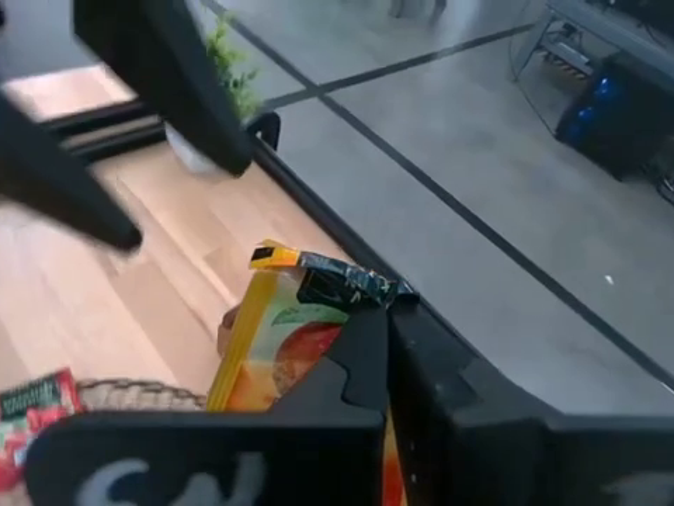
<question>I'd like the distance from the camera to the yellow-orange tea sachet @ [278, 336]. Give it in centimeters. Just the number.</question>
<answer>12.0</answer>
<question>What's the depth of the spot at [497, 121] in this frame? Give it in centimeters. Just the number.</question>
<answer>239.1</answer>
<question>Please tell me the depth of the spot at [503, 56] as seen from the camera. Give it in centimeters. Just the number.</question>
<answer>290.1</answer>
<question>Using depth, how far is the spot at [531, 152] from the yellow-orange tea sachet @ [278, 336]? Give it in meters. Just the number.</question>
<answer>2.443</answer>
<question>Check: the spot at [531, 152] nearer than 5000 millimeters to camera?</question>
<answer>Yes.</answer>
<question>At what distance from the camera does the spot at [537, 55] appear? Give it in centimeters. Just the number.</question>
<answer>276.0</answer>
